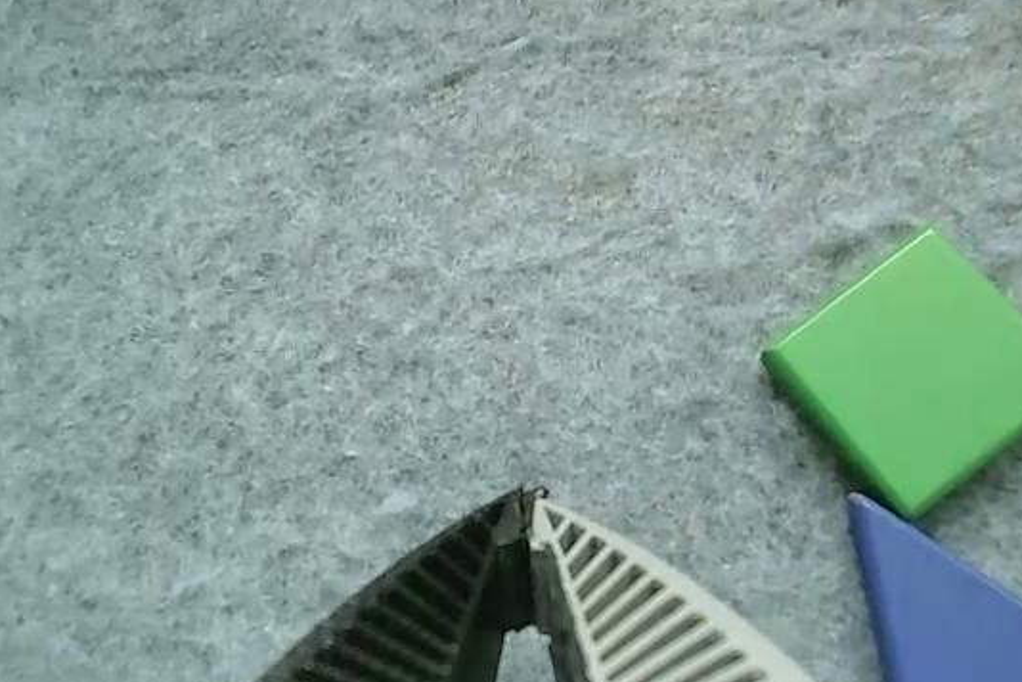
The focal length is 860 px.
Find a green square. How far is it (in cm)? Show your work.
Location: (921, 370)
Opposite edges: (845, 291), (997, 452)
Apparent span = sqrt((997 - 845)**2 + (452 - 291)**2) = 221 px
Actual span ~ 3.3 cm
Distance from the camera = focal length * actual span / apparent span = 860 * 3.3 / 221 = 12.8 cm
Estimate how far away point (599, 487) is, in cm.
14.9
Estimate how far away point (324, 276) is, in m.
0.168
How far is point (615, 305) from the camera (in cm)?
15.6
